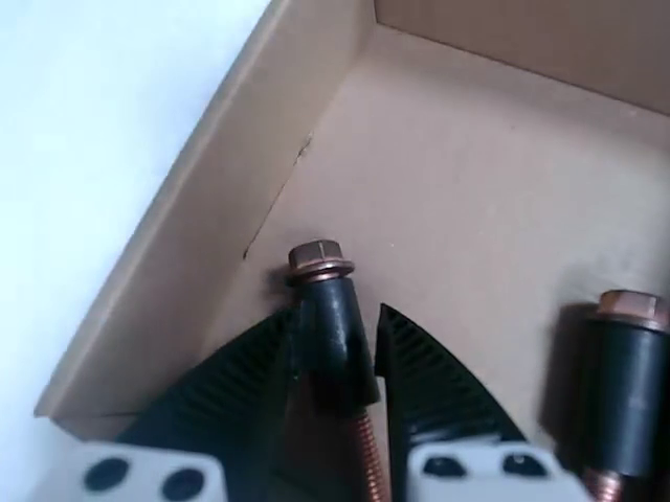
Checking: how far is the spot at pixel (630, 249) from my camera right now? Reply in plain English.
The camera sees the spot at pixel (630, 249) at a depth of 13.8 cm.
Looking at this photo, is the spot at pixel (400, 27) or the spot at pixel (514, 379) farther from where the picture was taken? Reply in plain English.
Comparing how far the spot at pixel (400, 27) and the spot at pixel (514, 379) are from the camera, the farther is the spot at pixel (400, 27).
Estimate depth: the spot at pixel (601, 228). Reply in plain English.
The distance from the camera to the spot at pixel (601, 228) is 14.0 cm.
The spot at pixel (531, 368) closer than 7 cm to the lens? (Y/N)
N
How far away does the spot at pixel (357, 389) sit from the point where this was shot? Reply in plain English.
From the viewpoint of this photo, the spot at pixel (357, 389) is 12.4 cm away.
